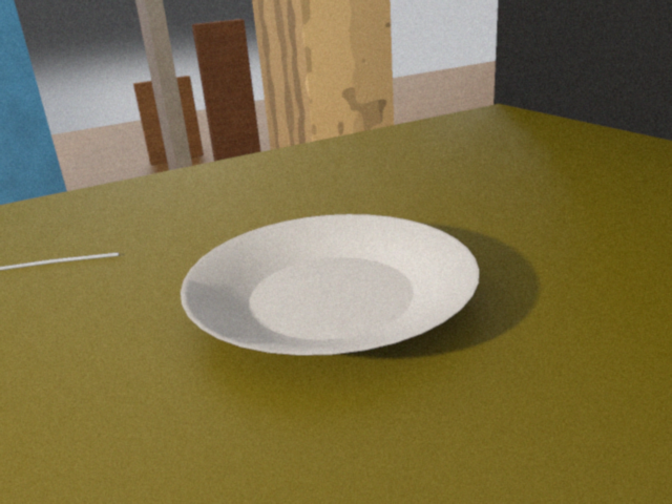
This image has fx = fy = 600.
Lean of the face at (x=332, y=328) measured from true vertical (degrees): 90
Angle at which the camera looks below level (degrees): 25
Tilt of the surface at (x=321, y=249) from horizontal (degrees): 21
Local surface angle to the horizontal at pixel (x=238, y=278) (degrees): 23
